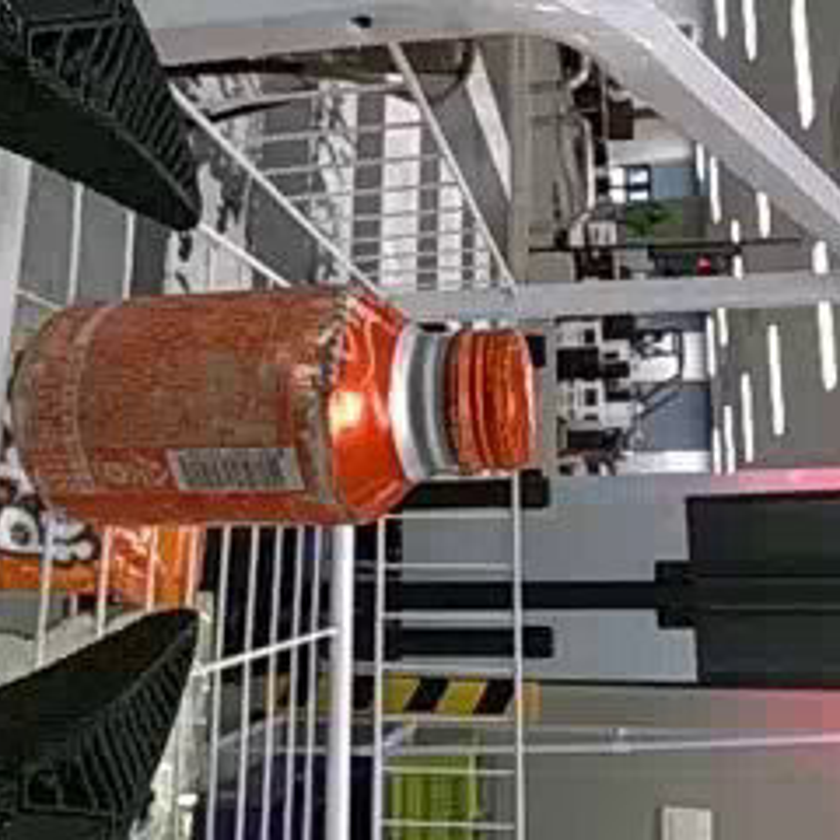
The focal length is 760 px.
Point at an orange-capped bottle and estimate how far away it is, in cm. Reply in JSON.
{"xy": [260, 407], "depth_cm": 17.8}
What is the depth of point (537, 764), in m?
1.93
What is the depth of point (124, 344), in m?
0.19
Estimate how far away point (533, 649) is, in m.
1.54
